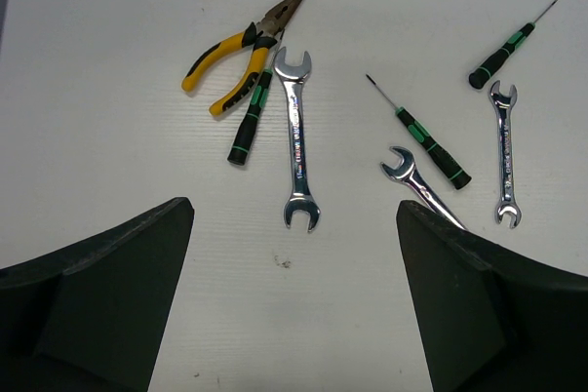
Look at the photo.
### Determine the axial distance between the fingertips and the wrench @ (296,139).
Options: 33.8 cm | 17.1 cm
17.1 cm

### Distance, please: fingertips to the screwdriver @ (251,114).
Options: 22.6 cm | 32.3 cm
22.6 cm

